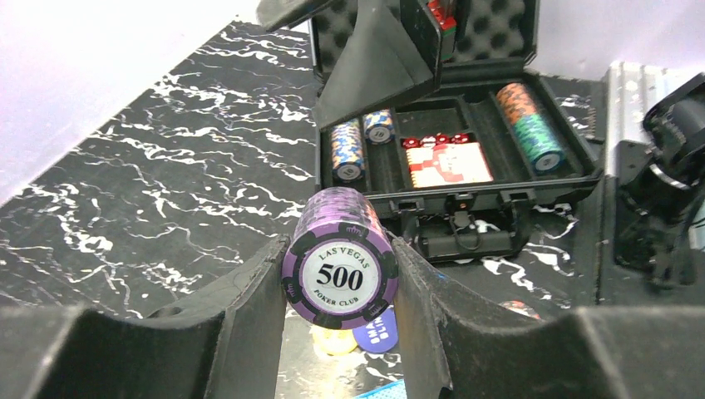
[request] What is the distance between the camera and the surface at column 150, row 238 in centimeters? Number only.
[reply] 43.8
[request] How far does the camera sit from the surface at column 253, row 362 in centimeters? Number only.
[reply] 8.6
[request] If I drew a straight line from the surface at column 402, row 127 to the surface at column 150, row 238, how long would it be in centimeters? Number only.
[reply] 36.6
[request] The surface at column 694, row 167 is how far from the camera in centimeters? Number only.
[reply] 32.6
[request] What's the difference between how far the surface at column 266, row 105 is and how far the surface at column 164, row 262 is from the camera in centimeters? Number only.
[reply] 16.9
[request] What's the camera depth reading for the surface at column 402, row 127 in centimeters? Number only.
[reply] 51.9
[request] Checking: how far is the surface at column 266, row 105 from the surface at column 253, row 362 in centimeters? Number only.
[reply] 54.8
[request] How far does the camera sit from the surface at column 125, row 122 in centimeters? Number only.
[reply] 58.3
